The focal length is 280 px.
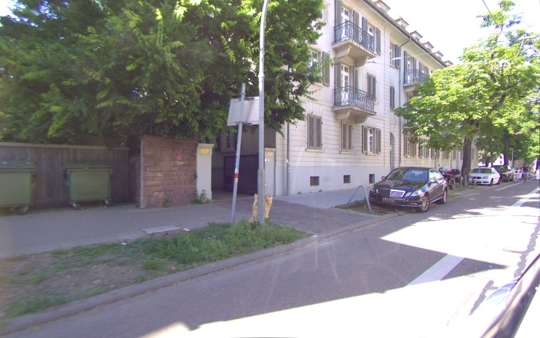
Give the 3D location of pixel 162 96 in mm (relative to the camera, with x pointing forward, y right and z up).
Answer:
(7217, -2694, 1721)

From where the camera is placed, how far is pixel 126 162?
405 inches

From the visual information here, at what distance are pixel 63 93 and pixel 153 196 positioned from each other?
355 centimetres

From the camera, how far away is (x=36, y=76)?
5951mm

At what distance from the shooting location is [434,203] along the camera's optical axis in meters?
11.2

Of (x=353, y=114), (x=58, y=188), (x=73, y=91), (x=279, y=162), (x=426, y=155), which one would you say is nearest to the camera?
(x=73, y=91)

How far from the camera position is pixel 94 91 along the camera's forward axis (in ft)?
24.9

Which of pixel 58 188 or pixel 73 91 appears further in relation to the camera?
pixel 58 188

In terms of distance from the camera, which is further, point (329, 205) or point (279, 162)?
point (279, 162)

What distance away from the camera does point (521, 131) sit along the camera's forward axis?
97.7 ft

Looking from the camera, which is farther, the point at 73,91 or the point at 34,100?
the point at 73,91

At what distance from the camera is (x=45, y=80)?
630 centimetres

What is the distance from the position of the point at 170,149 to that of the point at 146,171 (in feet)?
3.32

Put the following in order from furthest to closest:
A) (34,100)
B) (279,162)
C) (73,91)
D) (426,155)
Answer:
(426,155)
(279,162)
(73,91)
(34,100)

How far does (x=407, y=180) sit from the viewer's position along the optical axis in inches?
393

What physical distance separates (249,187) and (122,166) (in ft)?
18.4

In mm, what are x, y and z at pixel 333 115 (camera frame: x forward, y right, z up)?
(15175, 3635, 2601)

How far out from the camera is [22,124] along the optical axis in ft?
24.1

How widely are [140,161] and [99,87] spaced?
9.17ft

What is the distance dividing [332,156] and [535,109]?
26.1 meters

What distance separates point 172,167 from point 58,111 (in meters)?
3.47

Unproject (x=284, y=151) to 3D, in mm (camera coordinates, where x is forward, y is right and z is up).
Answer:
(12560, 807, 599)

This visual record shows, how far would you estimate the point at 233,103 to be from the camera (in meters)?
7.11
